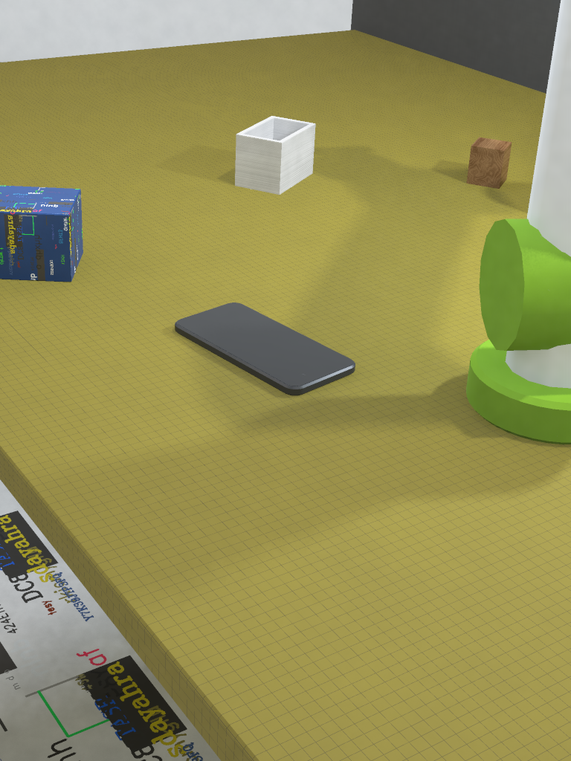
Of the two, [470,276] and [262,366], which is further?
[470,276]

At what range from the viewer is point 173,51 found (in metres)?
1.914

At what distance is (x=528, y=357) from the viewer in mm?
859

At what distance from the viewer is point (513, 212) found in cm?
129.5

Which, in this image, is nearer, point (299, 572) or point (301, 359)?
point (299, 572)

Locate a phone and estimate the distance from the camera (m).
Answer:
[265, 348], 0.950 m

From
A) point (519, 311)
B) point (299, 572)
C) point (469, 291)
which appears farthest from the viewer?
point (469, 291)

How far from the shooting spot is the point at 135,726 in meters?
1.406

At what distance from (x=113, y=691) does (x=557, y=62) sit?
0.994 meters

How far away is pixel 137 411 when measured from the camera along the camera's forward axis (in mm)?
867

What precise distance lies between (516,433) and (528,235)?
14.7 cm

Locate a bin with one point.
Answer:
[273,156]

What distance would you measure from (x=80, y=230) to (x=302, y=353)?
0.294 metres

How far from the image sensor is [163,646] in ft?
2.104

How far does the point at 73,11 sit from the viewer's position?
416.2cm

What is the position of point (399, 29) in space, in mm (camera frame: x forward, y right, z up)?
(2034, 200, 616)

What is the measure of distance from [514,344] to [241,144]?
57.3cm

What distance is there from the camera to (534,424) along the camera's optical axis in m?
0.847

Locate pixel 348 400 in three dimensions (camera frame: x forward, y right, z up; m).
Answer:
(0.898, 0.049, -0.015)
